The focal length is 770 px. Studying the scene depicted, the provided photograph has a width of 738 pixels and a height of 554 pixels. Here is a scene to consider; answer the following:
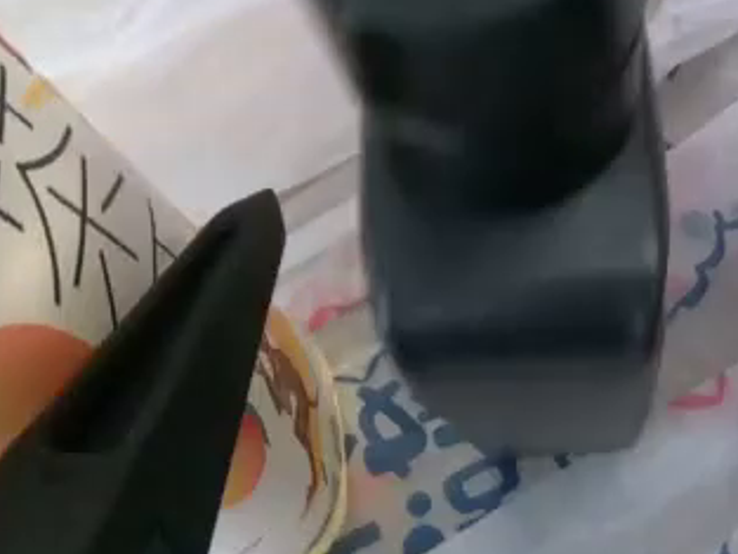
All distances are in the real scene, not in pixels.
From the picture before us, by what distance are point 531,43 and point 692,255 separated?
0.421 feet

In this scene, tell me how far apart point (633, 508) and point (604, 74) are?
11.0 cm

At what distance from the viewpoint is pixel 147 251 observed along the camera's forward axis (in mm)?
108

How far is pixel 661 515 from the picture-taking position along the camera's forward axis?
0.15m

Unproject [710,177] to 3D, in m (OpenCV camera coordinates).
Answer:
(0.088, -0.026, 0.187)

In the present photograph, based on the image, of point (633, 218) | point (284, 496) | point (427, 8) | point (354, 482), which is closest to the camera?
point (427, 8)

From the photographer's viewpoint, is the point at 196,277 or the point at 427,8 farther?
the point at 196,277

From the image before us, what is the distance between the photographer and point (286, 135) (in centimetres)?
21.1

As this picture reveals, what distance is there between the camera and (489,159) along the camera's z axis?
85 millimetres

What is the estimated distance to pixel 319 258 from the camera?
0.679 ft

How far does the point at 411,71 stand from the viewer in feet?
0.24

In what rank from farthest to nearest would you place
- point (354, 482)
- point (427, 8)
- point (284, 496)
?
point (354, 482) → point (284, 496) → point (427, 8)

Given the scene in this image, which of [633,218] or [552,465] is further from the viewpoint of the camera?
[552,465]

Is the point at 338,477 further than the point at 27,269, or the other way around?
the point at 338,477

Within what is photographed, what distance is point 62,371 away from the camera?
9.0cm

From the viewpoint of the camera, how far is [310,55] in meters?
0.20

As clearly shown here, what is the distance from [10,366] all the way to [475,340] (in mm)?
51

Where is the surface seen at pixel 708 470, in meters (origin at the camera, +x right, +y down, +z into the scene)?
(0.072, 0.042, 0.155)

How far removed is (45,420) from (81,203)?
25 millimetres

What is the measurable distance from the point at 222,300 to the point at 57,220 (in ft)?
0.07

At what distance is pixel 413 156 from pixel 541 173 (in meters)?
0.01

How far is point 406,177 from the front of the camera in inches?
3.80

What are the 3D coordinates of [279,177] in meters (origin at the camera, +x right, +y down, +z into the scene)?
(-0.023, -0.027, 0.213)
